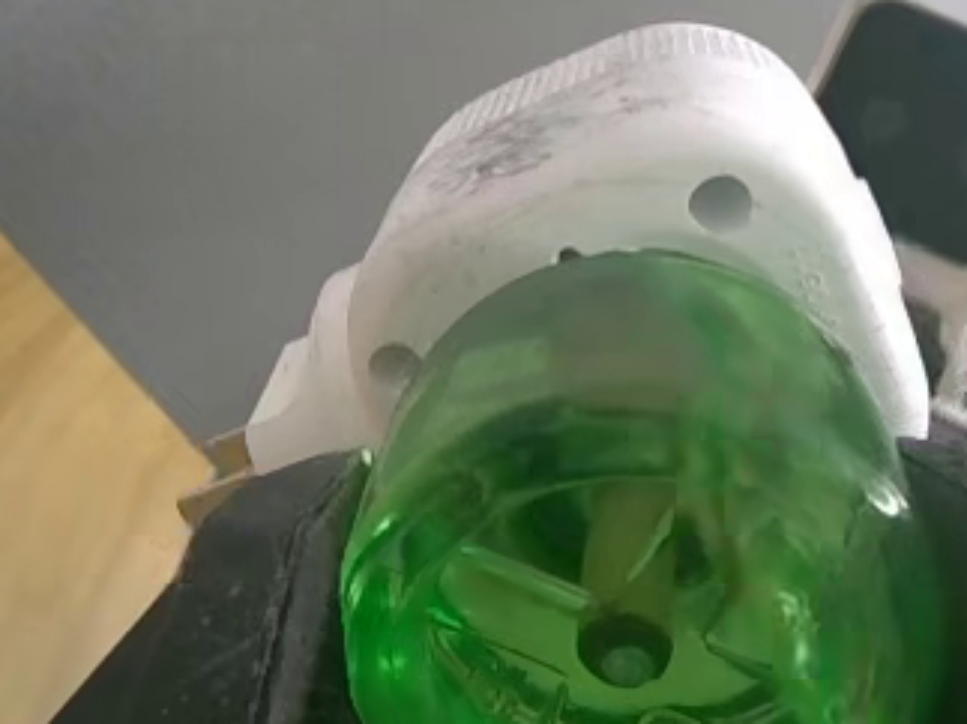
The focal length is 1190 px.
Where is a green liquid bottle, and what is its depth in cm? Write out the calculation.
Location: (642, 599)
Edges: (344, 583), (920, 539)
Size in pixels = sqrt((920 - 344)**2 + (583 - 539)**2) = 578 px
Actual size ~ 4.0 cm
Distance = focal length * actual size / size in pixels = 1190 * 4.0 / 578 = 8.2 cm
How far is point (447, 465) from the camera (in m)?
0.082
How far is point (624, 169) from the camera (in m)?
0.108
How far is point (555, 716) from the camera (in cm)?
8.6
